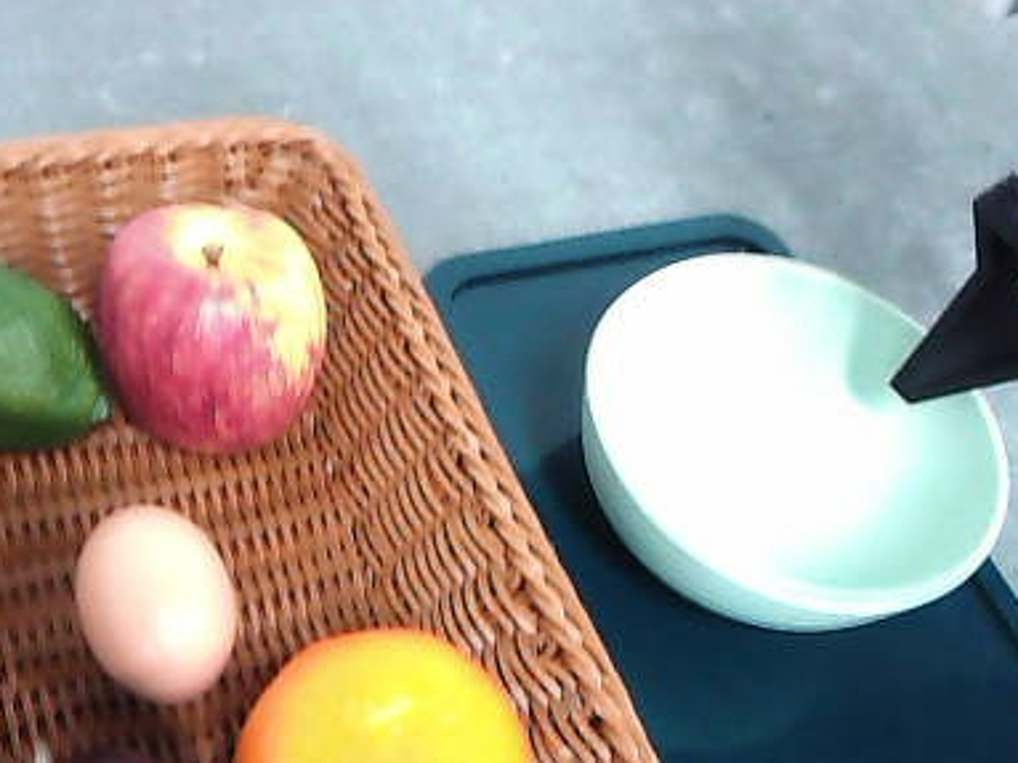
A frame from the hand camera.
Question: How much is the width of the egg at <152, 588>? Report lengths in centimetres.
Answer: 4.3 centimetres

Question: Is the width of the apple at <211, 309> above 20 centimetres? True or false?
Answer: false

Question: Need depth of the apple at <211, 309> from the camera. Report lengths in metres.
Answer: 0.347 metres

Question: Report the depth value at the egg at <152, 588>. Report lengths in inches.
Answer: 13.0 inches

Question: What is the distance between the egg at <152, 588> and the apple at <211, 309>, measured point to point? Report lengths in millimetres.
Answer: 82 millimetres

